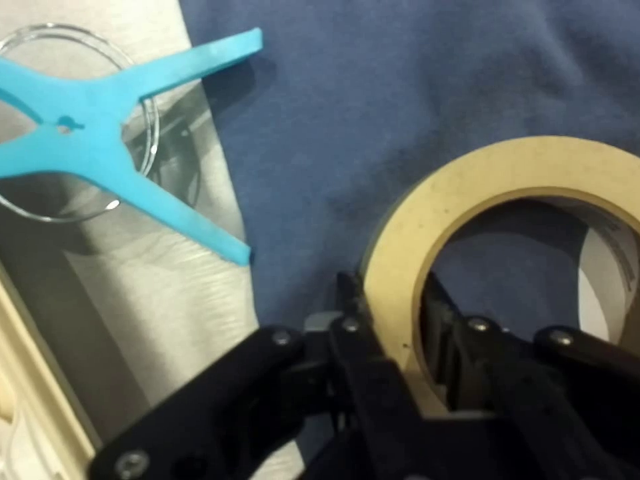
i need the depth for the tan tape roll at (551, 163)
139 mm
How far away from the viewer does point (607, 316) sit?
170 mm
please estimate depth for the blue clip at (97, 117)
134 mm
